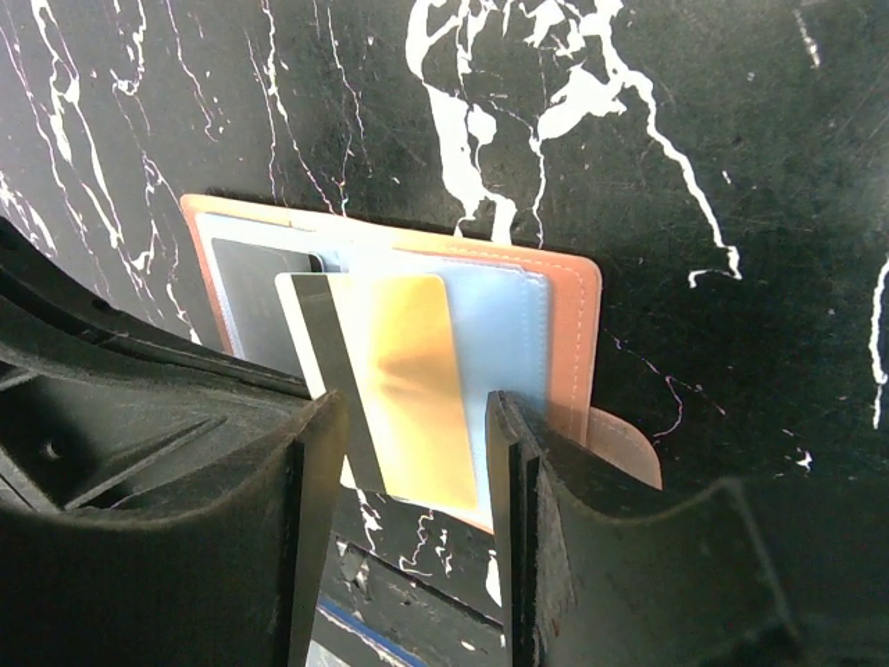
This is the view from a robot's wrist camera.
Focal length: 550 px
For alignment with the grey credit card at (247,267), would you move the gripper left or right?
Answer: left
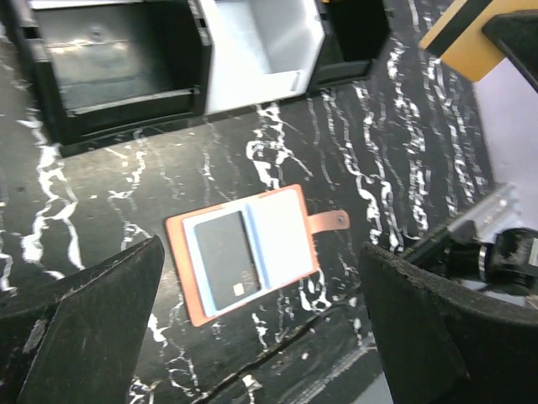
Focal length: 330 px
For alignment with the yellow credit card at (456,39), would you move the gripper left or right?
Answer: right
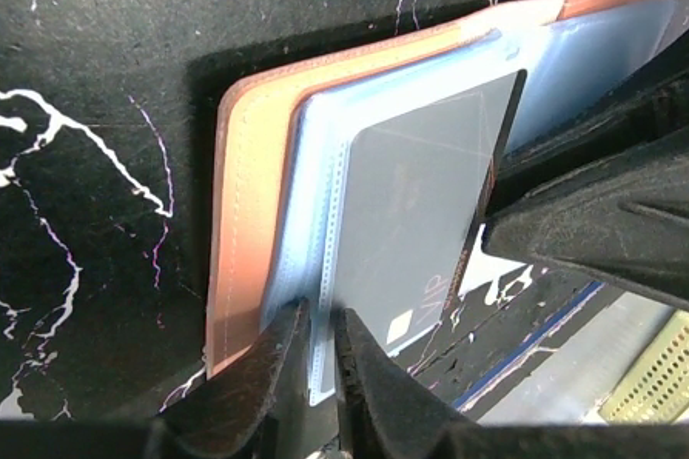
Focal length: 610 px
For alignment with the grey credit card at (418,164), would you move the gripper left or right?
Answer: right
